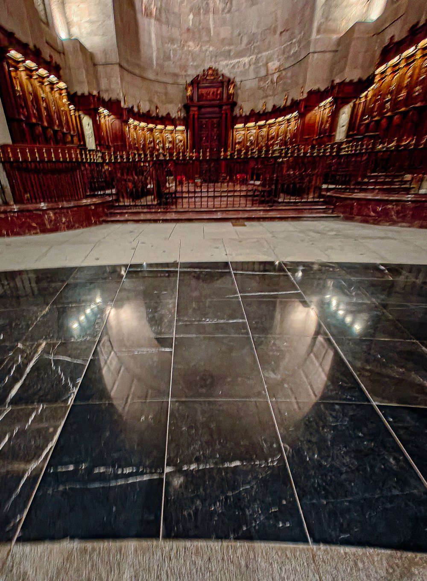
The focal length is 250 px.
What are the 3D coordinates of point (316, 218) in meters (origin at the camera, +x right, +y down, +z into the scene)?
(2.54, -1.77, 6.08)

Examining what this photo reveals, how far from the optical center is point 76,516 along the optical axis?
0.93 meters

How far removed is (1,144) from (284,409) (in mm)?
6950

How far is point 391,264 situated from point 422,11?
823 centimetres

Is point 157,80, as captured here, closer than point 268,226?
No

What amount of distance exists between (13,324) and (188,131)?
43.4 ft

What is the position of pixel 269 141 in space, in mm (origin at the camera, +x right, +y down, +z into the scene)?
(2636, -7059, 11680)

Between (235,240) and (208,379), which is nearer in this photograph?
(208,379)

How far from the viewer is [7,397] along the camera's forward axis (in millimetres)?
1413

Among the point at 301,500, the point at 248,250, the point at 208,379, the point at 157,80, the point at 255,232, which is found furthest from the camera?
the point at 157,80

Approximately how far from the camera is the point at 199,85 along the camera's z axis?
1173 centimetres

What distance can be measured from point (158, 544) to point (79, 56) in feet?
42.1

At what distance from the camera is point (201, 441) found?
1.17 meters

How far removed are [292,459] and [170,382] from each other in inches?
29.7

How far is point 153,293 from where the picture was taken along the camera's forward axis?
2.54m

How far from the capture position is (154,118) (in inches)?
469

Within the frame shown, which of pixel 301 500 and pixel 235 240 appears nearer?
pixel 301 500

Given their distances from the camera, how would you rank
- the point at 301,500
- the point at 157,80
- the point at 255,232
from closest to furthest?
1. the point at 301,500
2. the point at 255,232
3. the point at 157,80

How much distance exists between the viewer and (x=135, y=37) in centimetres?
1085

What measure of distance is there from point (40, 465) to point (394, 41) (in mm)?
11928

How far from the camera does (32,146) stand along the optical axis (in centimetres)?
558

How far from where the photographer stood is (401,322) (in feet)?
6.74

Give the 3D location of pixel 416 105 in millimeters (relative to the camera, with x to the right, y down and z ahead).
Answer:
(5522, -5034, 6715)
